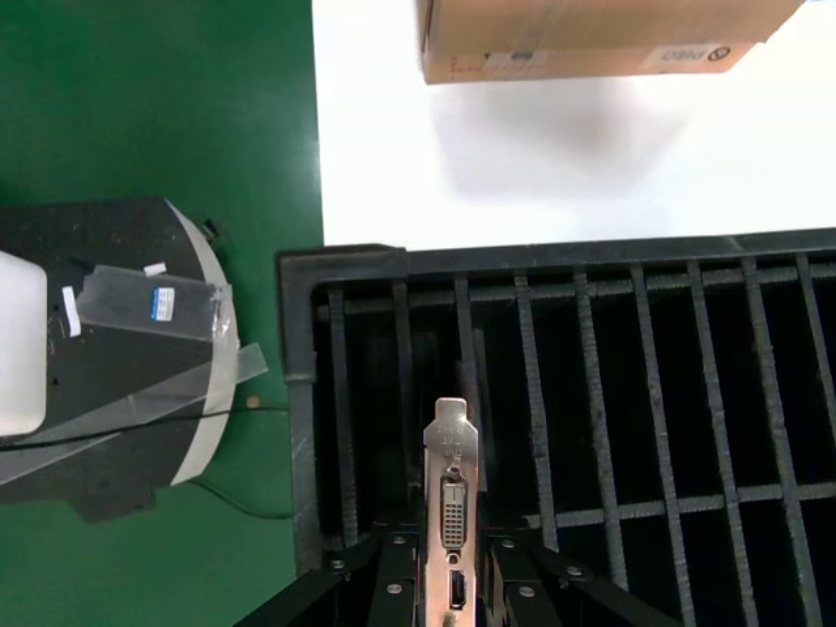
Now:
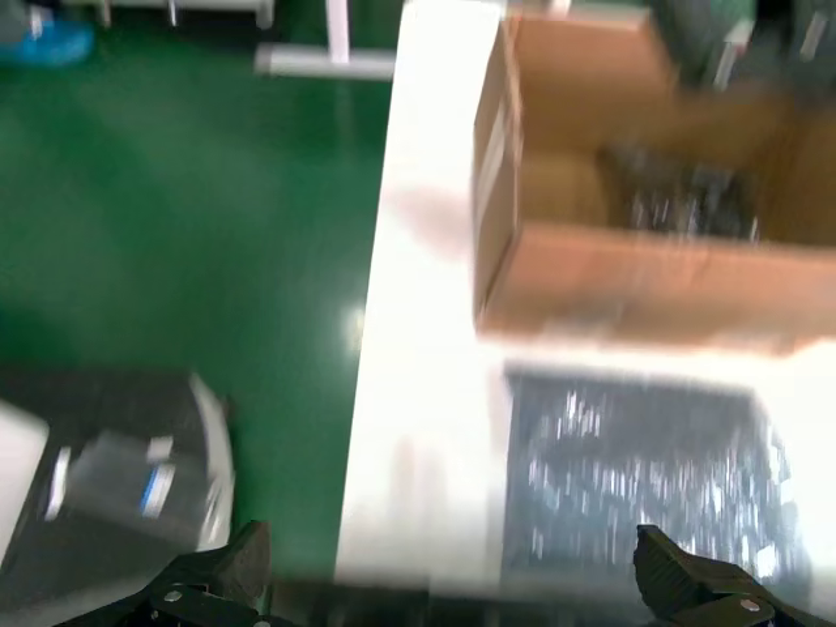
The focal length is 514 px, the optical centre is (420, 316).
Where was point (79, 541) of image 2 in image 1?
[106, 356]
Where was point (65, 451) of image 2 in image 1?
[68, 289]
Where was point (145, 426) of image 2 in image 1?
[136, 252]
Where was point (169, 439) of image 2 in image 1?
[161, 266]
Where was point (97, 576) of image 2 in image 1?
[132, 381]
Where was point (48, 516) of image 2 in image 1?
[73, 333]
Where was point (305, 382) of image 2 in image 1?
[279, 198]
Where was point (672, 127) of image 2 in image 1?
out of view
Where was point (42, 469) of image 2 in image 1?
[52, 308]
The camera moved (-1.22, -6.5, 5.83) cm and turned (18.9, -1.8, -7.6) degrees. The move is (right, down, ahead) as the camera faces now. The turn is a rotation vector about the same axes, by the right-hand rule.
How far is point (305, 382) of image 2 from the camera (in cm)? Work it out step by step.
In image 1: (279, 198)
Lens distortion: small
Without the rotation = (279, 198) rotated by (-18.9, 1.8, 7.6) degrees = (305, 354)
Disparity in y = 354 - 382 = -28 px
Pixels from centre = 354 - 316 = 38 px
Depth = (focal length * move down - pixels from centre * move ahead) / disparity = (514 * (-6.5) - 38 * 5.83) / (-28) = (-3341 - 221.54) / (-28) = -3562.54 / (-28) = 127.2 cm
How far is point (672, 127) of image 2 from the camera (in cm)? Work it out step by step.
In image 1: out of view, so can't triangulate
Depth: about 54.1 cm
